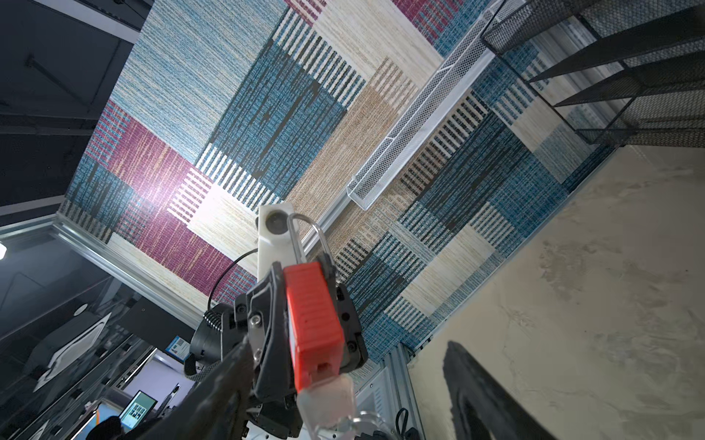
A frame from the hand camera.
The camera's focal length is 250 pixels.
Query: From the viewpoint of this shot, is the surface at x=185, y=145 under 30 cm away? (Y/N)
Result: N.
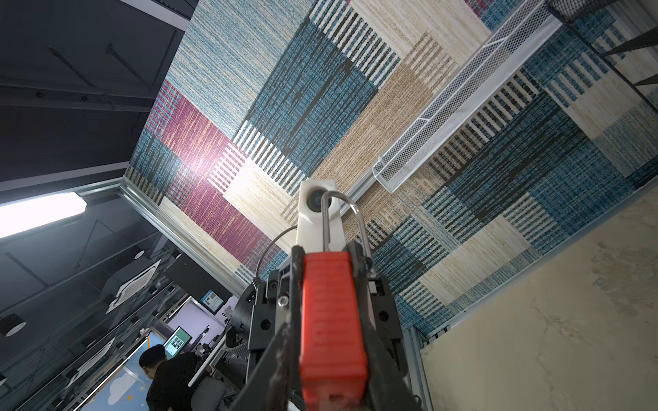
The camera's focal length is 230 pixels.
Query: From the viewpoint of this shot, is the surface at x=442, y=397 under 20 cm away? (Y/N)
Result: N.
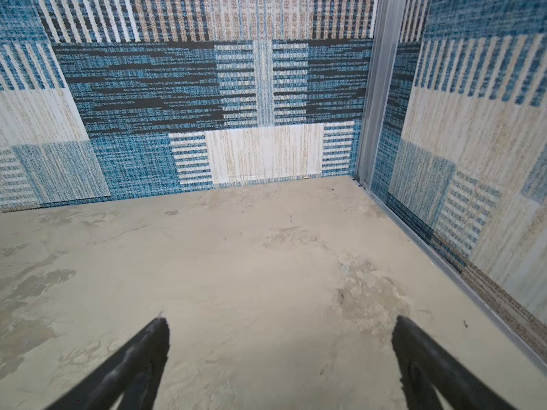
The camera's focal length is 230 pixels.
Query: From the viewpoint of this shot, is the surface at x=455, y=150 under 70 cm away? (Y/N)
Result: Y.
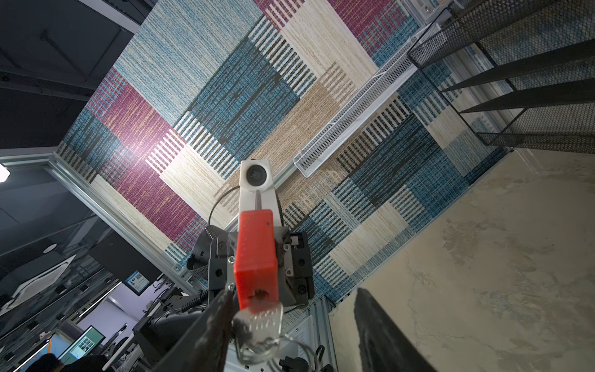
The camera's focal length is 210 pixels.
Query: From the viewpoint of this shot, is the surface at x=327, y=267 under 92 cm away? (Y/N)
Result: Y.
